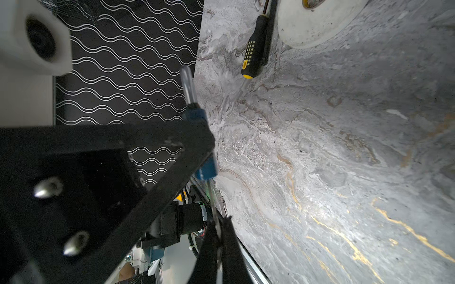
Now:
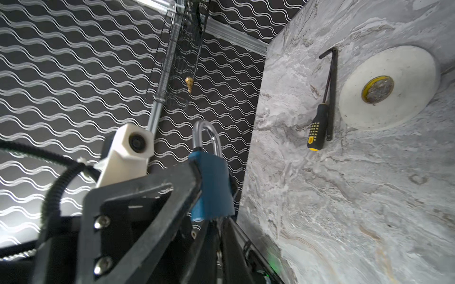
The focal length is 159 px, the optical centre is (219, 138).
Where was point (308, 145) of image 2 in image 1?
[242, 71]
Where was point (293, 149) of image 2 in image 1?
[231, 80]
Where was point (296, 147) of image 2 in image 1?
[233, 77]
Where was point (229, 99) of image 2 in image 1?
[164, 15]
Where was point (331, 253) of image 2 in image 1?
[252, 181]
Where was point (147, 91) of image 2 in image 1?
out of view
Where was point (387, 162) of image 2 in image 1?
[311, 84]
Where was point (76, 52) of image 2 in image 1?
out of view
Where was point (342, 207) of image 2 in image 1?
[266, 138]
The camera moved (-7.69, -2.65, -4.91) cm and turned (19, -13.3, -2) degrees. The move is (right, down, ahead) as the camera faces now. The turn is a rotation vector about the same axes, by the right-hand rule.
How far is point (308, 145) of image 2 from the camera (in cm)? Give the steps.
Same point in image 1: (242, 71)
Lens distortion: small
Corrected for the turn = (242, 71) rotated by (-19, 13.3, 2) degrees = (280, 127)
Shift in x = 280 - 308 = -28 px
Pixels from centre = 280 - 219 = 61 px
Depth = (focal length * move right - pixels from centre * move ahead) / shift = (159 * (-7.69) - 61 * (-4.91)) / (-28) = (-1222.71 - (-299.51)) / (-28) = -923.2 / (-28) = 33.0 cm
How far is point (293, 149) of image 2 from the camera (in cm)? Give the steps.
Same point in image 1: (231, 80)
Lens distortion: small
Corrected for the turn = (231, 80) rotated by (-19, 13.3, 2) degrees = (269, 135)
Shift in x = 269 - 293 = -24 px
Pixels from centre = 269 - 219 = 50 px
Depth = (focal length * move right - pixels from centre * move ahead) / shift = (159 * (-7.69) - 50 * (-4.91)) / (-24) = (-1222.71 - (-245.5)) / (-24) = -977.21 / (-24) = 40.7 cm
